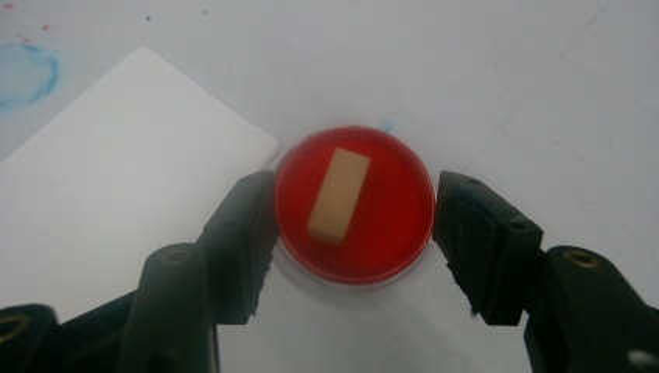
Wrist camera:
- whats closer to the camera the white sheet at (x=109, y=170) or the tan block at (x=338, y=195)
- the tan block
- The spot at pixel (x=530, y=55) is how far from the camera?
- 20.5 cm
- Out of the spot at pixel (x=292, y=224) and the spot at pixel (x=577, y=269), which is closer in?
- the spot at pixel (x=577, y=269)
